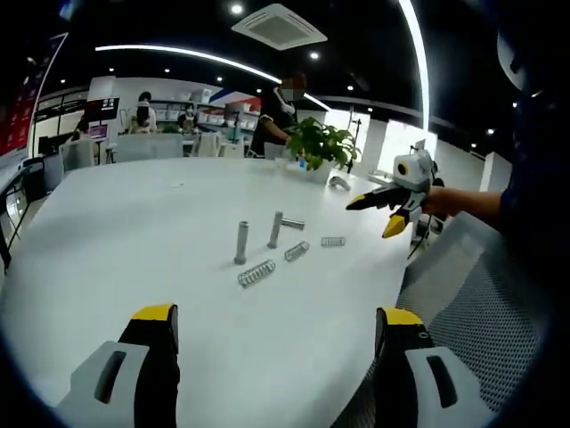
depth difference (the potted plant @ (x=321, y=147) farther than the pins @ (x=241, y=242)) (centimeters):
59
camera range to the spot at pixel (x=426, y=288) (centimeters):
25
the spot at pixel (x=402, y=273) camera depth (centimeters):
29
